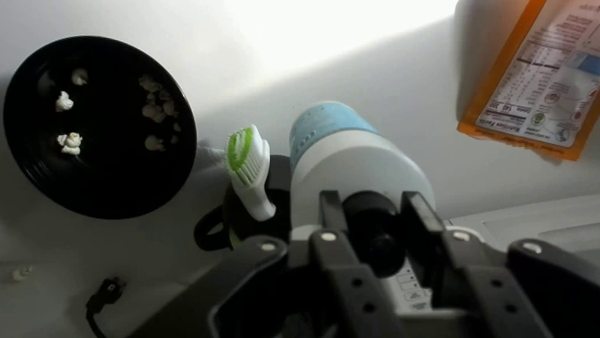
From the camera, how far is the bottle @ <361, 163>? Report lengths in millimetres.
171 millimetres

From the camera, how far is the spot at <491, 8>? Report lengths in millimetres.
426 millimetres

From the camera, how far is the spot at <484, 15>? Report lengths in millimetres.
428 millimetres

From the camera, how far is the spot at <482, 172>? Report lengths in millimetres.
488 millimetres

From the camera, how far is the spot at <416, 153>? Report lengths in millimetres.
477 millimetres

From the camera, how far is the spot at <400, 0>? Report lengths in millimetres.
419 millimetres

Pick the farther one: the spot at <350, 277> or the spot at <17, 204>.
the spot at <17, 204>

